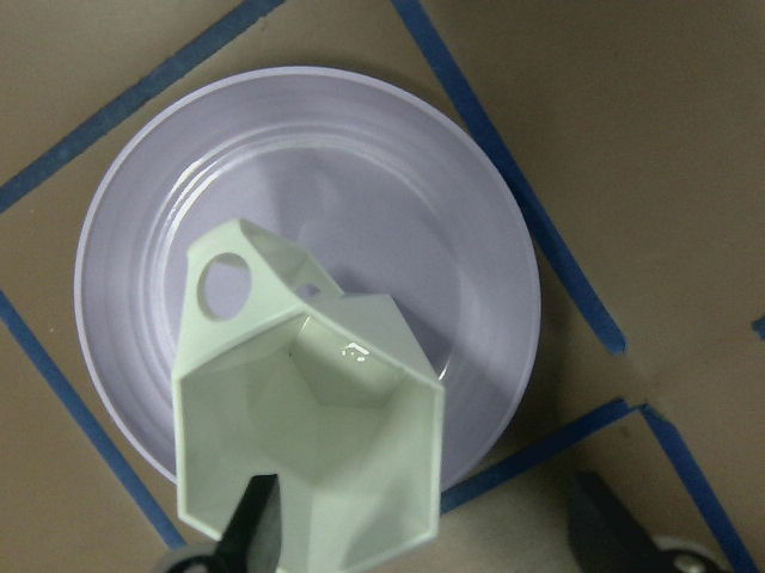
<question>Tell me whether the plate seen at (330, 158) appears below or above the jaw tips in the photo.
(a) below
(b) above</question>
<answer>(b)</answer>
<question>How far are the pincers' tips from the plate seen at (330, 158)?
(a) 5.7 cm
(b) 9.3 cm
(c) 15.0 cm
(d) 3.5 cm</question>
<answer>(c)</answer>
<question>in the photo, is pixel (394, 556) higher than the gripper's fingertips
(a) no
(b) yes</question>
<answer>(a)</answer>
